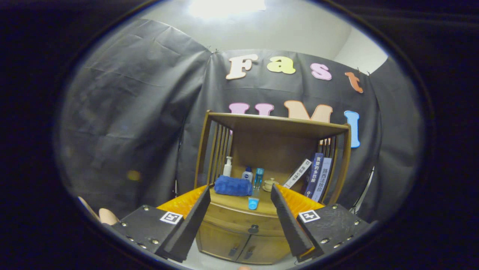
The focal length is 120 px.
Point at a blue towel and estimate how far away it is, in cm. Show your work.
Location: (230, 186)
Edges: (214, 183), (252, 188)
Size in the image = √((252 − 214)² + (188 − 183)²) = 38 px
True size ≈ 16.5 cm
Distance = focal length × true size ÷ size in the image = 120 × 16.5 ÷ 38 = 52.1 cm
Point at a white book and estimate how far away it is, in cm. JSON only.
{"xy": [295, 176], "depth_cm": 49.9}
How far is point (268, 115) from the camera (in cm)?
79.4
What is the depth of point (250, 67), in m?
0.916
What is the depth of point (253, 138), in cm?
75.5
